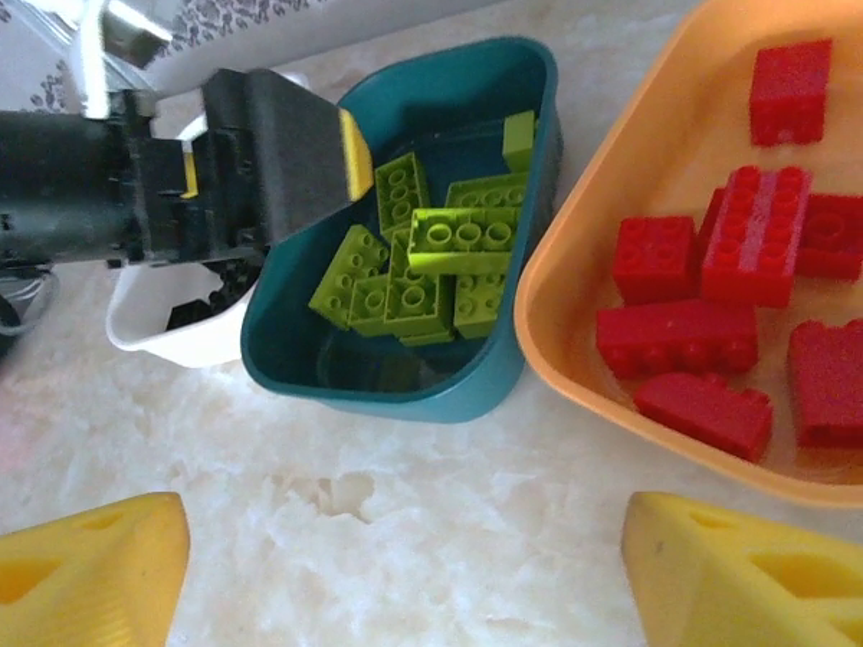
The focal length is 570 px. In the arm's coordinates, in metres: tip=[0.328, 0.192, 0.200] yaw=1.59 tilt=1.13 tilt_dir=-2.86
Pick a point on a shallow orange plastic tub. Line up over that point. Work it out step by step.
Shallow orange plastic tub: pixel (679, 137)
Where the gripper would land: (628, 627)
Offset right in the image ≈ 0.084 m
Offset up in the image ≈ 0.228 m
Image right, in the arm's axes = (cos(yaw), sin(yaw)) = (cos(1.59), sin(1.59)) = (-0.019, 1.000)
Image up, in the arm's axes = (-sin(yaw), cos(yaw)) = (-1.000, -0.019)
Move = offset right * image right + offset up * image up = 0.084 * (-0.019, 1.000) + 0.228 * (-1.000, -0.019) = (-0.230, 0.080) m
Goal = tip + move = (0.328, 0.192) + (-0.230, 0.080) = (0.098, 0.272) m
Distance to move = sqrt((-0.230)^2 + 0.080^2) = 0.244 m
Already lined up (within 0.02 m)? 0.244 >= 0.02, so no
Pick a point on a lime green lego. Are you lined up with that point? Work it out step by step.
Lime green lego: pixel (360, 259)
Where the gripper would land: (628, 627)
Offset right in the image ≈ -0.111 m
Offset up in the image ≈ 0.210 m
Image right, in the arm's axes = (cos(yaw), sin(yaw)) = (cos(1.59), sin(1.59)) = (-0.019, 1.000)
Image up, in the arm's axes = (-sin(yaw), cos(yaw)) = (-1.000, -0.019)
Move = offset right * image right + offset up * image up = -0.111 * (-0.019, 1.000) + 0.210 * (-1.000, -0.019) = (-0.208, -0.115) m
Goal = tip + move = (0.328, 0.192) + (-0.208, -0.115) = (0.120, 0.077) m
Distance to move = sqrt((-0.208)^2 + (-0.115)^2) = 0.238 m
Lined up (within 0.02 m)? 0.238 >= 0.02, so no
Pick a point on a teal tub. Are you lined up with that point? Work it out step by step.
Teal tub: pixel (439, 107)
Where the gripper would land: (628, 627)
Offset right in the image ≈ -0.049 m
Offset up in the image ≈ 0.326 m
Image right, in the arm's axes = (cos(yaw), sin(yaw)) = (cos(1.59), sin(1.59)) = (-0.019, 1.000)
Image up, in the arm's axes = (-sin(yaw), cos(yaw)) = (-1.000, -0.019)
Move = offset right * image right + offset up * image up = -0.049 * (-0.019, 1.000) + 0.326 * (-1.000, -0.019) = (-0.325, -0.055) m
Goal = tip + move = (0.328, 0.192) + (-0.325, -0.055) = (0.003, 0.137) m
Distance to move = sqrt((-0.325)^2 + (-0.055)^2) = 0.330 m
Lined up (within 0.02 m)? 0.330 >= 0.02, so no
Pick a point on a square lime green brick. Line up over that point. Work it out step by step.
Square lime green brick: pixel (519, 125)
Where the gripper would land: (628, 627)
Offset right in the image ≈ 0.004 m
Offset up in the image ≈ 0.270 m
Image right, in the arm's axes = (cos(yaw), sin(yaw)) = (cos(1.59), sin(1.59)) = (-0.019, 1.000)
Image up, in the arm's axes = (-sin(yaw), cos(yaw)) = (-1.000, -0.019)
Move = offset right * image right + offset up * image up = 0.004 * (-0.019, 1.000) + 0.270 * (-1.000, -0.019) = (-0.270, -0.001) m
Goal = tip + move = (0.328, 0.192) + (-0.270, -0.001) = (0.058, 0.191) m
Distance to move = sqrt((-0.270)^2 + (-0.001)^2) = 0.270 m
Already lined up (within 0.02 m)? 0.270 >= 0.02, so no
